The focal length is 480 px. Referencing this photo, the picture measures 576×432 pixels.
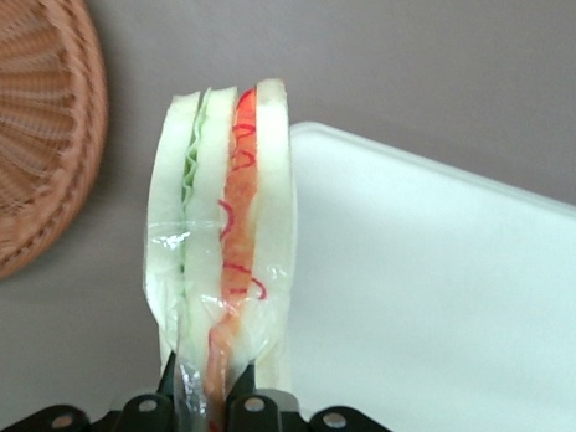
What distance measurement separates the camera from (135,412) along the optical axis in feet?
0.367

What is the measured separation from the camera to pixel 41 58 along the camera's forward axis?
13.49 inches

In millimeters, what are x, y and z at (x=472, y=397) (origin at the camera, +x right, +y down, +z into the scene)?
(168, 166, 453)

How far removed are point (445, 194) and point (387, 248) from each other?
6.4 cm

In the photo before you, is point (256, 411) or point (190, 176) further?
point (190, 176)

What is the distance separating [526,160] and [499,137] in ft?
0.102

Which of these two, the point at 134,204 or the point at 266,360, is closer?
the point at 266,360

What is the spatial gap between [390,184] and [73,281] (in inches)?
10.98

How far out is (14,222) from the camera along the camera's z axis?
35.6 centimetres

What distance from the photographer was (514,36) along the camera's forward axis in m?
0.381

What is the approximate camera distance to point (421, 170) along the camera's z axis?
39.9 centimetres

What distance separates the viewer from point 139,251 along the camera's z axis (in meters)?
0.398

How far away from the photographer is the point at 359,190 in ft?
1.309

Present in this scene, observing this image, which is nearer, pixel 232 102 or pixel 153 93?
pixel 232 102

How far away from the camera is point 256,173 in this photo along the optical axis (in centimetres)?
16.5

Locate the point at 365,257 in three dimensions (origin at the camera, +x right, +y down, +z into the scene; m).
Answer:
(0.065, 0.035, 0.413)

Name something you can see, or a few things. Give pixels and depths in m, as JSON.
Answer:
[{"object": "sandwich", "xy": [221, 268], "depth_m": 0.151}]

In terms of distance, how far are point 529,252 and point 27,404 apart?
0.466m
